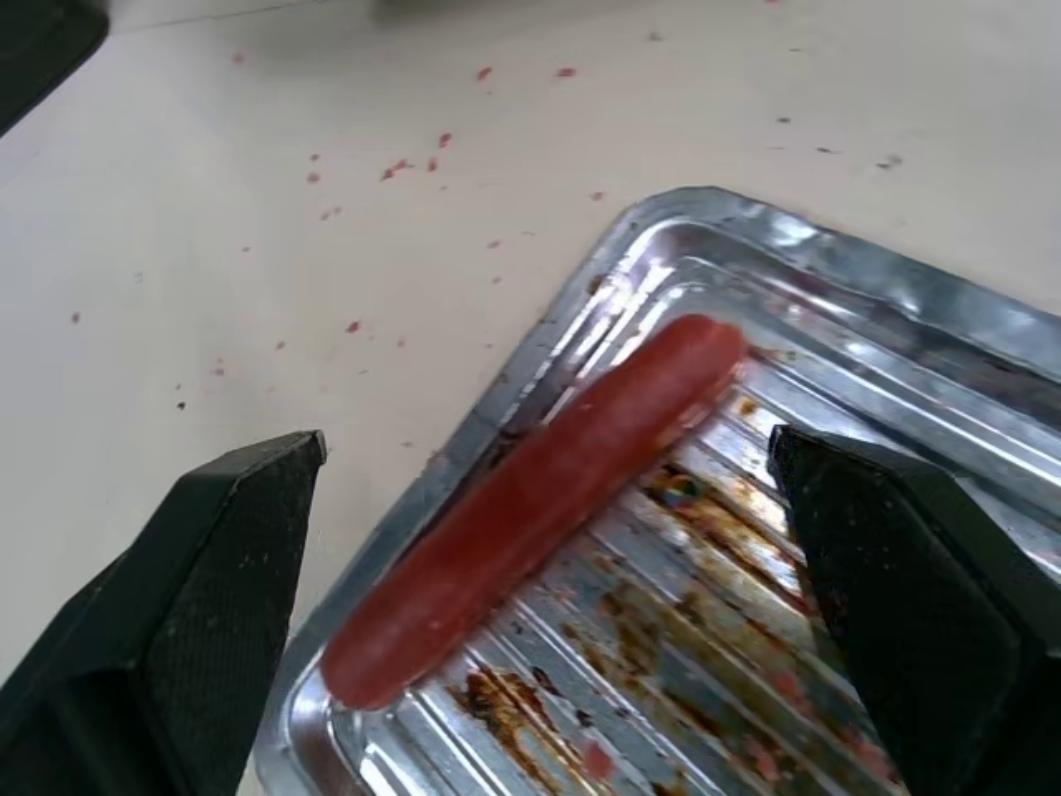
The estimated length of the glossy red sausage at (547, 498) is 103 millimetres.
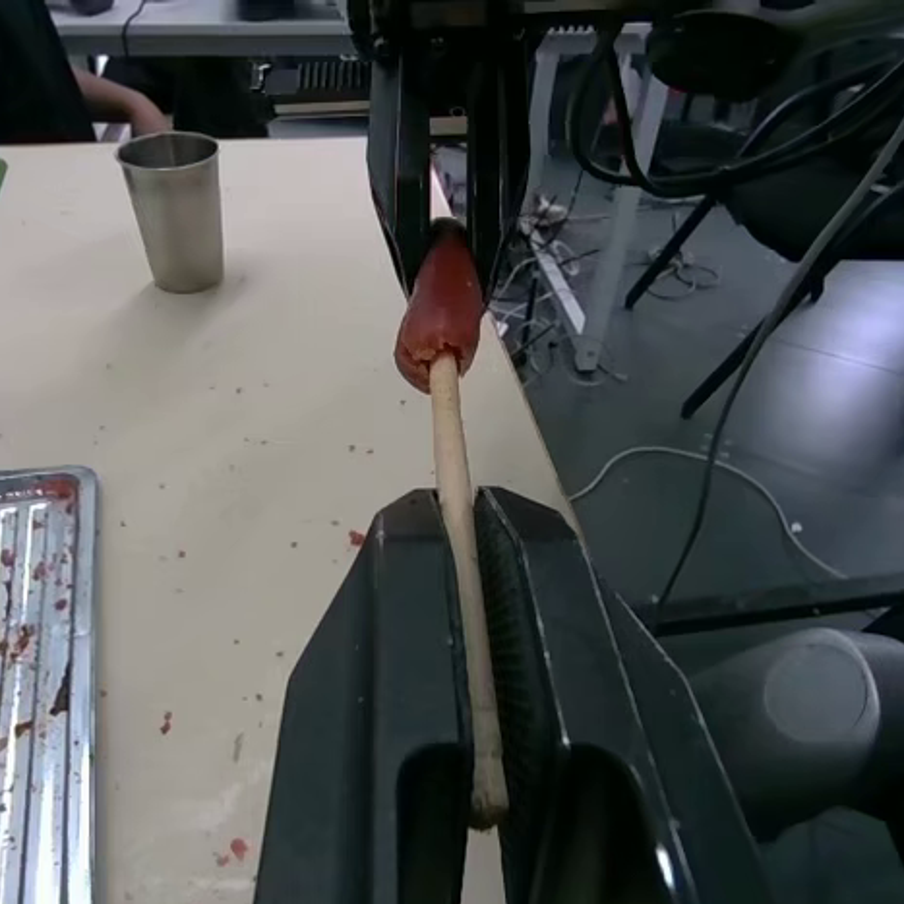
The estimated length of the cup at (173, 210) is 99 millimetres.
